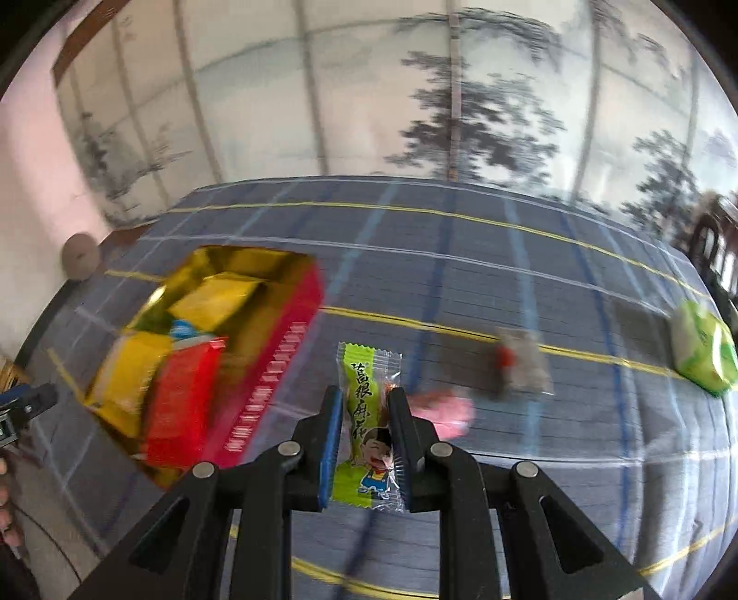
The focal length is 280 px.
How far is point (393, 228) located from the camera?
1.209 ft

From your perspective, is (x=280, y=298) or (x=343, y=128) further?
(x=343, y=128)

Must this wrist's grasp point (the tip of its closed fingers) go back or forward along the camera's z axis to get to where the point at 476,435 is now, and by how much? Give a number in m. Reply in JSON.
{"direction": "forward", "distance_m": 0.055}

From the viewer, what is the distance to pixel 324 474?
7.1 cm

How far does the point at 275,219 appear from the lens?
421mm

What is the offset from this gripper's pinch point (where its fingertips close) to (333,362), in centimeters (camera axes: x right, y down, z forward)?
(-2.7, 0.0, 10.9)

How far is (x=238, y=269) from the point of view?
0.31 metres

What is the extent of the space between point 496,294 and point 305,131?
0.97m

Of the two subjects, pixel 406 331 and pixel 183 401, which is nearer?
pixel 183 401

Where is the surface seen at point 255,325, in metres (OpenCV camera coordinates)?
(-0.111, 0.006, 0.276)

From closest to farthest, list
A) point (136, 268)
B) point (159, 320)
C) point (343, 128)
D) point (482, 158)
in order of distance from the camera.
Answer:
point (159, 320) < point (136, 268) < point (482, 158) < point (343, 128)

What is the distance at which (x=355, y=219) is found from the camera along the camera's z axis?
39.3 centimetres

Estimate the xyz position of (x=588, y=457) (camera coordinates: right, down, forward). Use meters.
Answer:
(0.180, 0.110, 0.152)

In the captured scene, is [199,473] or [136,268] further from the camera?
[136,268]

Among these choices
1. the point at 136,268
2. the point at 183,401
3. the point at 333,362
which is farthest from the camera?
the point at 136,268

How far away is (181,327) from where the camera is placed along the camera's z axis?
242 mm

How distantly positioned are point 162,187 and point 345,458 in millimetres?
1693

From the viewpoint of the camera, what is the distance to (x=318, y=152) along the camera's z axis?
3.066ft

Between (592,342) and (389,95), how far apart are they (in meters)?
0.89

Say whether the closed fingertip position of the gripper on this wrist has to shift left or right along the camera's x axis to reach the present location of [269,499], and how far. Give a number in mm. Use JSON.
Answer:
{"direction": "left", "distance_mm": 24}

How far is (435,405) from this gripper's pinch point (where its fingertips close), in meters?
0.07

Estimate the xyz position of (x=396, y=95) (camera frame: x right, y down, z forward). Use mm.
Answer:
(107, -709, 690)

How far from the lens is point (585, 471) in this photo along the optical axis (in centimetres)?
14.5

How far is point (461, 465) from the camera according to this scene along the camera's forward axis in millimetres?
68

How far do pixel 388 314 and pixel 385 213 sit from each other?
0.659 ft

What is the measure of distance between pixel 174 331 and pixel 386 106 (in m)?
0.90

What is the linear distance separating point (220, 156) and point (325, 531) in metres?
1.31
